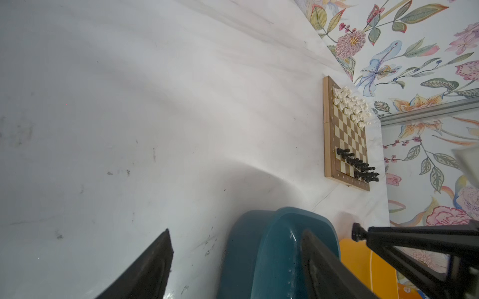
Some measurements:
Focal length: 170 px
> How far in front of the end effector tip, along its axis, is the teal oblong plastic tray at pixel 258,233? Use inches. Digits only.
2
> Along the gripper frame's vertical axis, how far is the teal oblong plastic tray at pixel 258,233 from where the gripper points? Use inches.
down by 2
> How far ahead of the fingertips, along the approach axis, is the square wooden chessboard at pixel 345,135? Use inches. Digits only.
13
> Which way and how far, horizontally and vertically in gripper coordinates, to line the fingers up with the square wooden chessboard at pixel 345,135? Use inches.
right by 11, down by 3
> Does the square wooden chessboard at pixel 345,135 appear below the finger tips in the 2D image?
No
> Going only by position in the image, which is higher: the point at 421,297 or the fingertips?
The fingertips
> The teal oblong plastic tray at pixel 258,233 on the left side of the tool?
No
